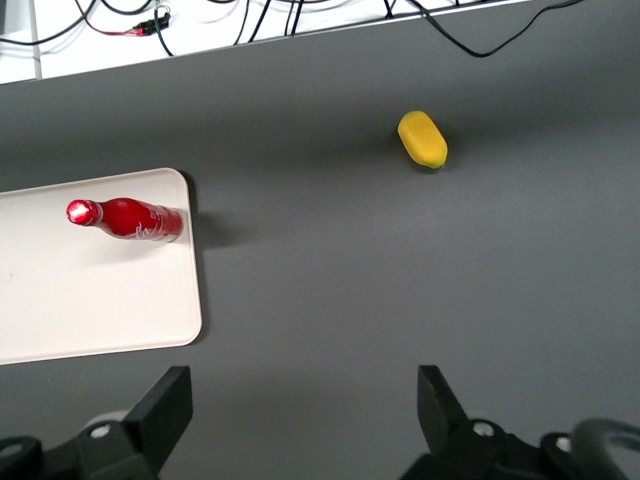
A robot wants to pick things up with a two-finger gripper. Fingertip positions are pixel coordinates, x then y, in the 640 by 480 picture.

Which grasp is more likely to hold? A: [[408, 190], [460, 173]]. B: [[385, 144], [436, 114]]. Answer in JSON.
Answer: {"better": "B", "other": "misses"}

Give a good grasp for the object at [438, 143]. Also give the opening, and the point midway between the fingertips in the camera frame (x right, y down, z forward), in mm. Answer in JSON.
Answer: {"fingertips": [[393, 151], [445, 133]], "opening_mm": 76, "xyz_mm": [134, -139, 545]}

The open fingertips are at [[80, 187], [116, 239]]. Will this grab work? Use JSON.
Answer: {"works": true}

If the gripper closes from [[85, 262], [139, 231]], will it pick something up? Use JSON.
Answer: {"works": false, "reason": "misses"}

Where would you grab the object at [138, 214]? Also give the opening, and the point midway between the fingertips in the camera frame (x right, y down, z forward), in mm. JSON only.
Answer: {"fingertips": [[99, 187], [102, 242]], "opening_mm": 62, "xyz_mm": [-253, -29, 434]}

